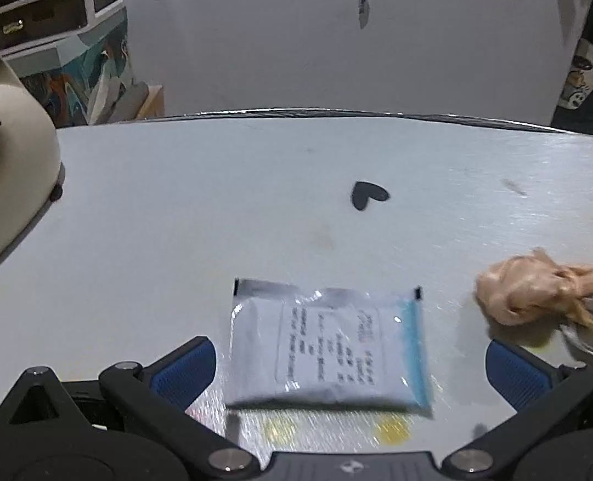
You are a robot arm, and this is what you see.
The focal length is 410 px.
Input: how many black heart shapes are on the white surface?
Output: there's one black heart shape on the white surface.
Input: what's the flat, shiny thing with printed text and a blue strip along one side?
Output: a sealed packet
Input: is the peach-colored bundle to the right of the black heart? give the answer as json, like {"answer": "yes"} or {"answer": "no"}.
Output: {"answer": "yes"}
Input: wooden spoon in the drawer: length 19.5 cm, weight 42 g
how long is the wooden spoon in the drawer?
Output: the wooden spoon is 19.5 cm long.
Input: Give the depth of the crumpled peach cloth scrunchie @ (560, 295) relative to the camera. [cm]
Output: approximately 18.3 centimetres
